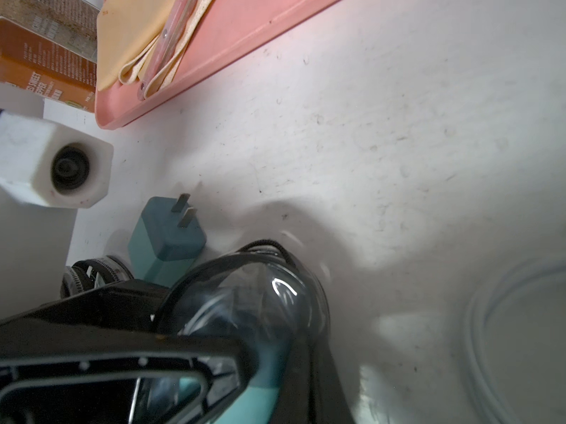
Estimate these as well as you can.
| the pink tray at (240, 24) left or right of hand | left |
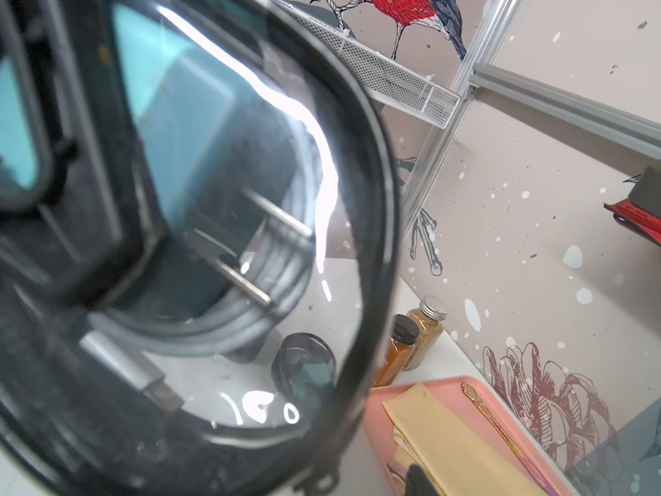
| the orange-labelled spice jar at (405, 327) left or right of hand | right |
